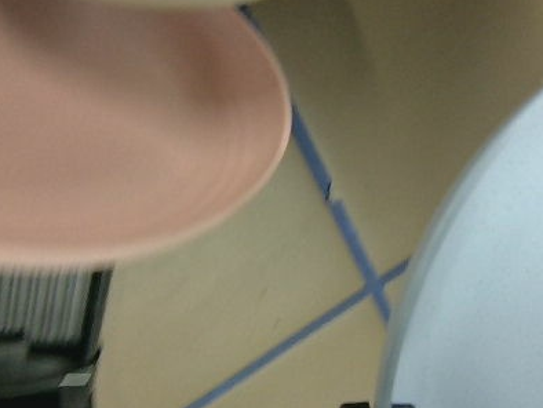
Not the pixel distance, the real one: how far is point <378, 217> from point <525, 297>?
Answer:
~28.4cm
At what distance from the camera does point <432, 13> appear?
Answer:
~39.5cm
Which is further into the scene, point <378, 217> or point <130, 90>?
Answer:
Point <378, 217>
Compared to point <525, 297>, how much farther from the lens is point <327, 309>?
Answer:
~30.1cm
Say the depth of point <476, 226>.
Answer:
~14.8cm
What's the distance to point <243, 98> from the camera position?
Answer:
~28.5cm
